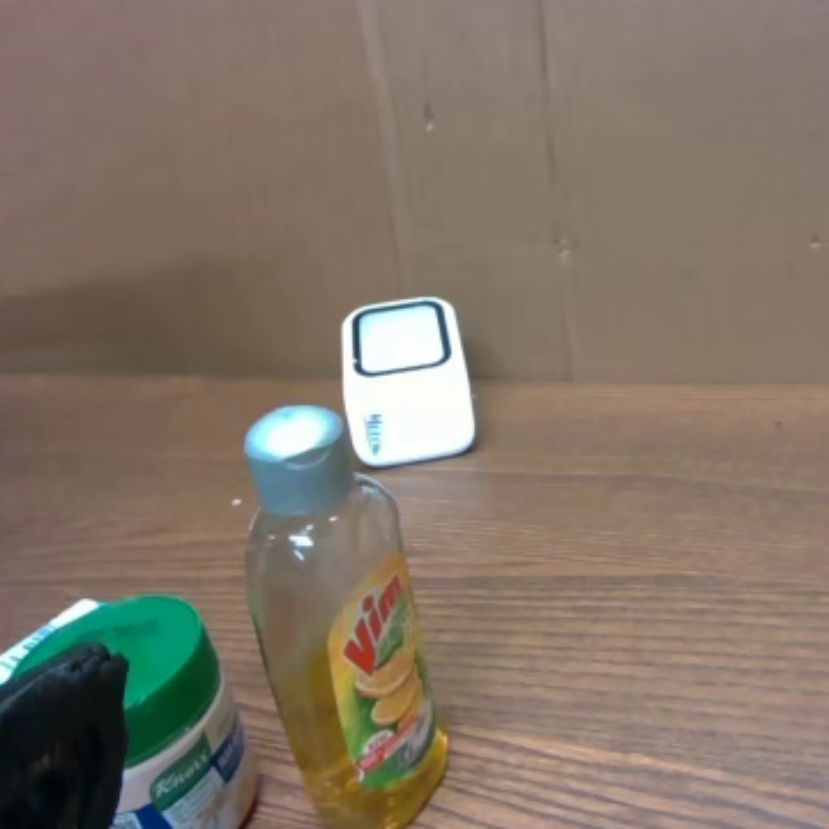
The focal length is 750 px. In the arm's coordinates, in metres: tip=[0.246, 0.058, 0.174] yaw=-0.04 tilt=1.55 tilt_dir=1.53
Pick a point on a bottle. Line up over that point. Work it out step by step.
Bottle: pixel (332, 609)
Spot straight below the gripper: below the picture
Offset right in the picture ≈ -0.069 m
Offset up in the picture ≈ 0.116 m
Picture right, in the arm's axes = (cos(yaw), sin(yaw)) = (cos(-0.04), sin(-0.04)) = (0.999, -0.040)
Picture up, in the arm's axes = (-sin(yaw), cos(yaw)) = (0.040, 0.999)
Move = offset right × picture right + offset up × picture up = -0.069 × (0.999, -0.040) + 0.116 × (0.040, 0.999) = (-0.064, 0.119) m
Target = tip + move = (0.246, 0.058) + (-0.064, 0.119) = (0.182, 0.177) m
Distance to move = √((-0.064)² + 0.119²) = 0.135 m
Lined up already (within 0.02 m)? 0.135 ≥ 0.02, so no
